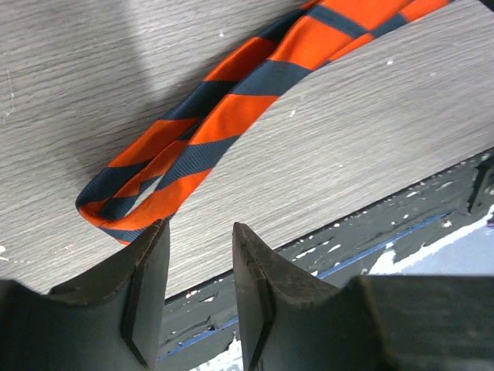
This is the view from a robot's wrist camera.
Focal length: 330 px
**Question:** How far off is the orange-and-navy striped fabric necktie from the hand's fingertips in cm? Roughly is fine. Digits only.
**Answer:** 5

